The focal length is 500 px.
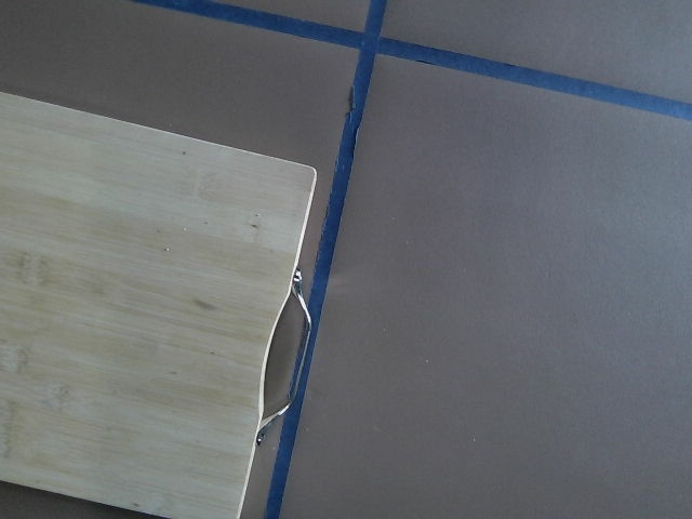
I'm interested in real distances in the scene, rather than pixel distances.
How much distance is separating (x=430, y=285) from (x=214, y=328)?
0.141 meters

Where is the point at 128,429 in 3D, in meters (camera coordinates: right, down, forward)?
(-0.140, 0.110, 0.318)

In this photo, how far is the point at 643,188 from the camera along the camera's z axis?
325 mm

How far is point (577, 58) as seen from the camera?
1.045 feet

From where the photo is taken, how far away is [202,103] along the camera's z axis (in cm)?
31.6

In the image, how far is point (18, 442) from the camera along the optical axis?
318 millimetres

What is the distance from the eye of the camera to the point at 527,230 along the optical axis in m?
0.326

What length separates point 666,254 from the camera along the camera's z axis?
32.9cm

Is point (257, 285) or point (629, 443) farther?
point (629, 443)

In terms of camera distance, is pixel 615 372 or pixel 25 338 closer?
pixel 25 338

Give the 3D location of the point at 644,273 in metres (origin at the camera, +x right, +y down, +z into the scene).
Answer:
(0.196, 0.010, 0.329)

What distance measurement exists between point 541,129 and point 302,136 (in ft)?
0.503

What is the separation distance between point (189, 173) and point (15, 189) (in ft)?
0.352

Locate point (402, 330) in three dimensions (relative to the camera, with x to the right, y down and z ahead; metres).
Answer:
(0.036, 0.048, 0.329)

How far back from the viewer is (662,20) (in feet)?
1.043

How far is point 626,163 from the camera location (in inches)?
12.75

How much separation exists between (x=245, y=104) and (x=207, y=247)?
0.094 m

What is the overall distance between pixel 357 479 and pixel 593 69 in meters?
0.309

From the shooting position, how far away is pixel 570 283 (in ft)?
1.079

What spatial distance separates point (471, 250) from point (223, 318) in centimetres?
16.6
